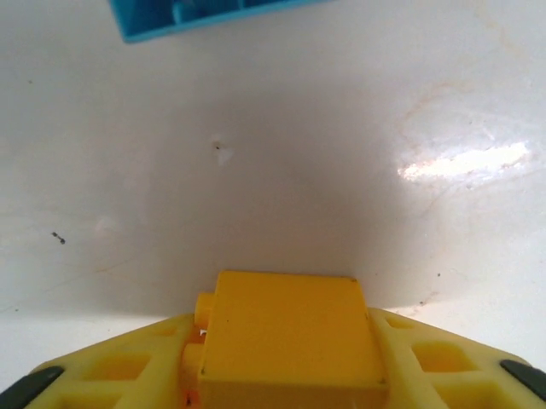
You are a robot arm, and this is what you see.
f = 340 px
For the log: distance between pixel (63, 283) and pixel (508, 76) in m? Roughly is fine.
0.12 m
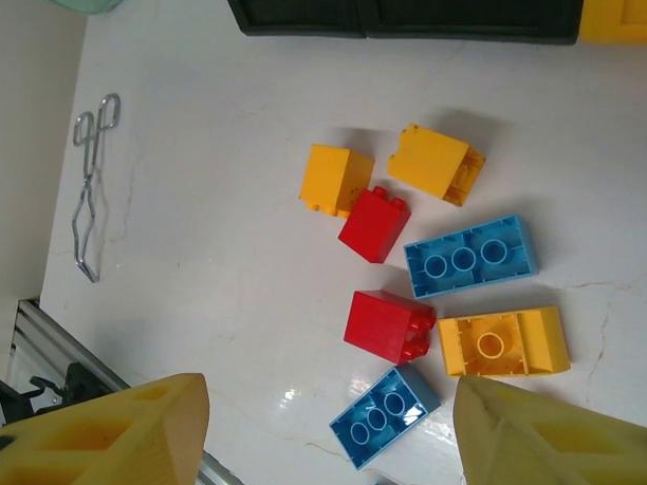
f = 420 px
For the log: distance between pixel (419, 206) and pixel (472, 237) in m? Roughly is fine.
0.04 m
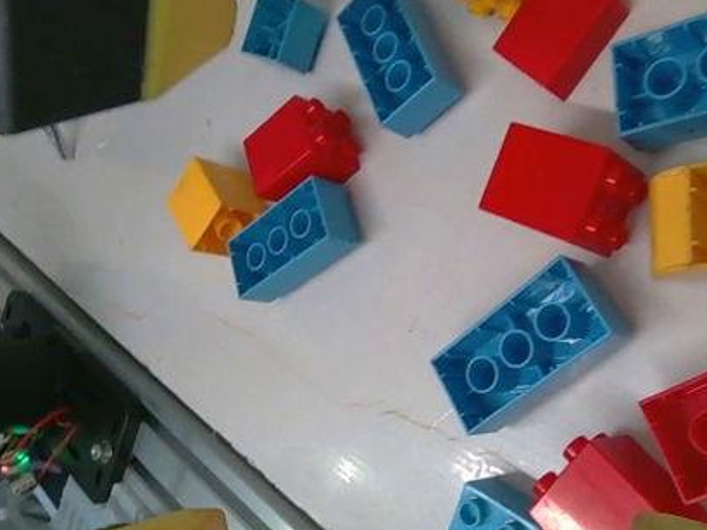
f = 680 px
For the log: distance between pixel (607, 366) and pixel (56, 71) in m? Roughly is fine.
0.18 m
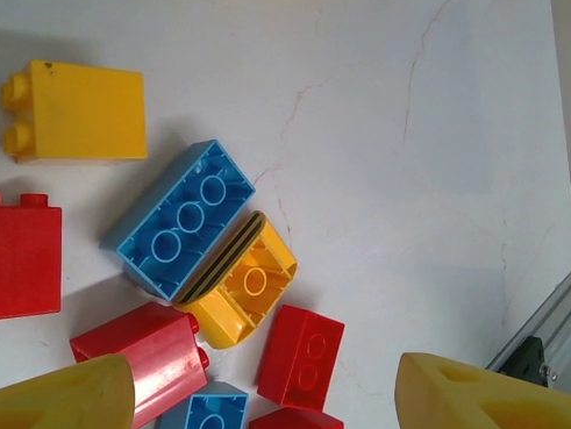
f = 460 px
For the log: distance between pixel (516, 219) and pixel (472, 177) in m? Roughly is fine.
0.10 m
